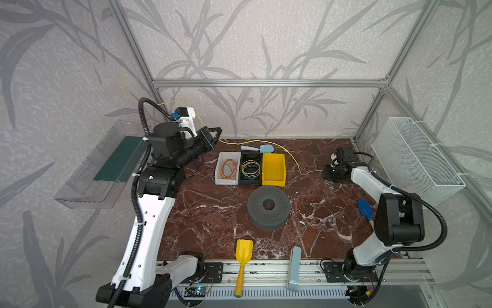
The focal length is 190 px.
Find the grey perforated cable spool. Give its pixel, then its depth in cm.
(280, 213), 84.7 cm
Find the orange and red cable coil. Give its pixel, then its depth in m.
(228, 170), 1.013 m
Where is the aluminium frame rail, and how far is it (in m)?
(376, 84), 0.967 m
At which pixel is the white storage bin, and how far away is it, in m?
(227, 169), 1.039 m
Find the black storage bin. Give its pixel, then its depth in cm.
(255, 156), 108.1 cm
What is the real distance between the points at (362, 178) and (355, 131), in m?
0.73
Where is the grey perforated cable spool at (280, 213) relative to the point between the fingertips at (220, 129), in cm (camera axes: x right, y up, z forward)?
22.1, -34.7, 22.6
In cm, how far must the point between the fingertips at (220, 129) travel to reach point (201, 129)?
10.8
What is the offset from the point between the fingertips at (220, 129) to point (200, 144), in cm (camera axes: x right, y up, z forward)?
-4.0, -5.4, -9.2
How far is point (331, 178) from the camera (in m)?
0.85
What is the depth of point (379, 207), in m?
0.50
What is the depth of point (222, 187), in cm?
100.6
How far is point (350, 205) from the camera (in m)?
0.94
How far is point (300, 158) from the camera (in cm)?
113.7
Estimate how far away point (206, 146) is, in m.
0.54
